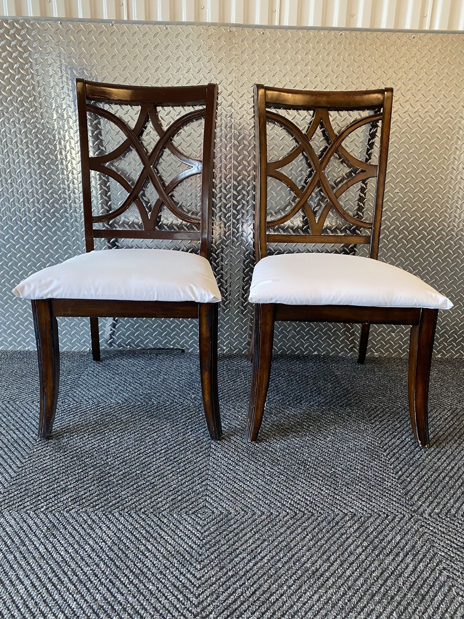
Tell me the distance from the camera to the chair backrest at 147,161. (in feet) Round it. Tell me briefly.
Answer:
Depth: 6 ft.
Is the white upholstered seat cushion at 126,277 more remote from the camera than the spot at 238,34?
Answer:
no
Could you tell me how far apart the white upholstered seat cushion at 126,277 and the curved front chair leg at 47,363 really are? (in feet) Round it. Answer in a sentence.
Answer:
That's roughly 1 ft.
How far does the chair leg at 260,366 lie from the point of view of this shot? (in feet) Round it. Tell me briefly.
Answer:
Maybe 5 ft.
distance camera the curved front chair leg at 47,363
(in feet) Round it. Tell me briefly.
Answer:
Maybe 5 ft.
